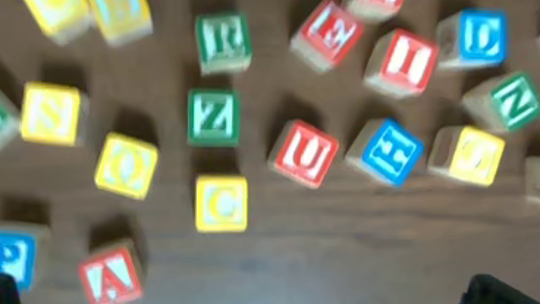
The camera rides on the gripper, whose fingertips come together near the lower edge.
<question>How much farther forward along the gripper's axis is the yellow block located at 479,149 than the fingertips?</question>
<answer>~0.189 m.</answer>
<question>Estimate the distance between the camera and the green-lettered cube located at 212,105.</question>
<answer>~0.276 m.</answer>
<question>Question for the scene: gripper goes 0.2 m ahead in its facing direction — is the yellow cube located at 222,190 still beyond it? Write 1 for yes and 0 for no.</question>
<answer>0</answer>
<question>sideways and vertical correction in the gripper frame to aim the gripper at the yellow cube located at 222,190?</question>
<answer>Left: 0.008 m, down: 0.078 m.</answer>
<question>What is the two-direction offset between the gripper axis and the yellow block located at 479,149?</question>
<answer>Right: 0.150 m, down: 0.065 m.</answer>
